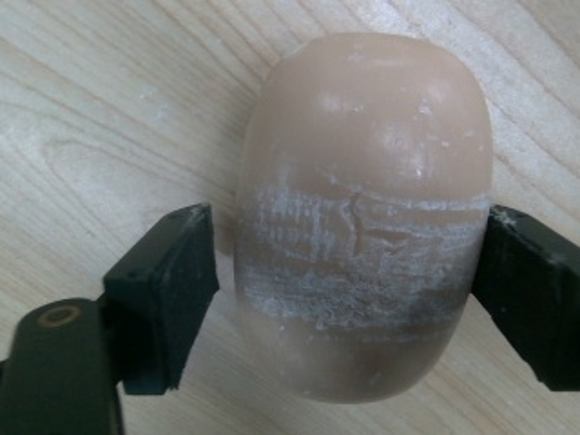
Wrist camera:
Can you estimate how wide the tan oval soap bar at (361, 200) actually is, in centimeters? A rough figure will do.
5 centimeters
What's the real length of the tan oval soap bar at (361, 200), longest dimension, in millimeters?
Roughly 73 millimeters.
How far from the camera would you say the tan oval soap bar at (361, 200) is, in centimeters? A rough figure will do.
Maybe 7 centimeters.
